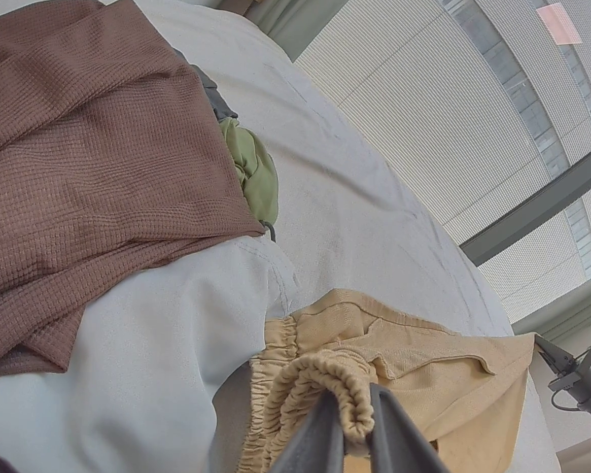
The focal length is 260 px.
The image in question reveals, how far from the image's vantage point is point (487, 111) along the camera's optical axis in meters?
0.936

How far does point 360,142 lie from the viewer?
86.1cm

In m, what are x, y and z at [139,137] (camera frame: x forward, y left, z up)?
(0.149, 0.097, 0.060)

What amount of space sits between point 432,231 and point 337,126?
0.499 meters

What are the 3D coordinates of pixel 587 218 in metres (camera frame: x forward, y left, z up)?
(0.936, -1.658, 0.136)

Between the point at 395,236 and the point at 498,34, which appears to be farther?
the point at 498,34

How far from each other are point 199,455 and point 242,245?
0.413 ft

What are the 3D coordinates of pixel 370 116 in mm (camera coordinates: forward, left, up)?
(1072, -313, 535)

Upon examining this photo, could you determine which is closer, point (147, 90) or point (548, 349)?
point (147, 90)

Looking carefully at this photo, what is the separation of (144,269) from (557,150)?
1684mm

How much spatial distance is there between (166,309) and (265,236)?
13.3 cm

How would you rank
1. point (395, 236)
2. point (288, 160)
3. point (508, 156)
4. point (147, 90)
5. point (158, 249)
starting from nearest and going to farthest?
point (158, 249) < point (147, 90) < point (288, 160) < point (395, 236) < point (508, 156)

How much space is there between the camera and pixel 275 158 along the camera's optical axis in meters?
0.366

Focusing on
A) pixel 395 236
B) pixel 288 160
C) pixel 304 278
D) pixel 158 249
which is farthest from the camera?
pixel 395 236

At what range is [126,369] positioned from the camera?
0.091 meters

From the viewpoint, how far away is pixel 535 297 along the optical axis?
127.6 centimetres

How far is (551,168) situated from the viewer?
966 mm

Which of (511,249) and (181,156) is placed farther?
(511,249)

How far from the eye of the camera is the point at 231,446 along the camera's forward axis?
0.127 metres

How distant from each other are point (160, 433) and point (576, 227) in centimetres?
189.7

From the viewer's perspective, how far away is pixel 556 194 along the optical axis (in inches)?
37.52

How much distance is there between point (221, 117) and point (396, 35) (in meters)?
1.077

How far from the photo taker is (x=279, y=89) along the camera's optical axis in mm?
574
